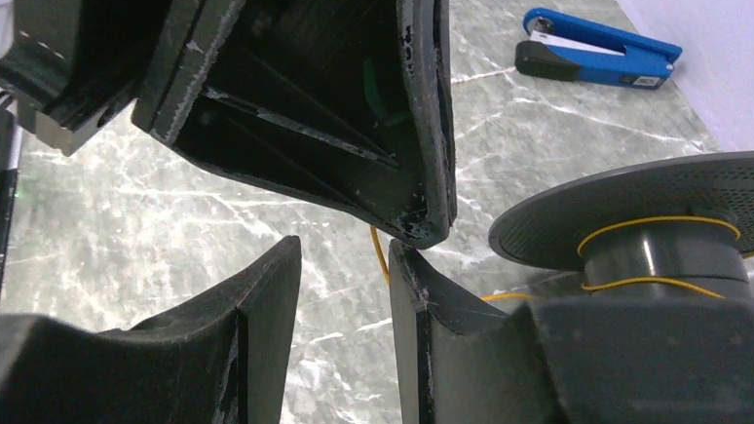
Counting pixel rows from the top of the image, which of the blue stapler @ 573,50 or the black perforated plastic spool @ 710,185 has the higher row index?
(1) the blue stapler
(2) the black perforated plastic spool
2
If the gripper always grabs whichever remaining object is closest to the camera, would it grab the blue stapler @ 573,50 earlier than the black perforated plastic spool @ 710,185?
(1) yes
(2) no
2
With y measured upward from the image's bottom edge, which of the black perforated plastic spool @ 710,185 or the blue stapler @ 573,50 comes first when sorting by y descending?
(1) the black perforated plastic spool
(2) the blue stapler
2
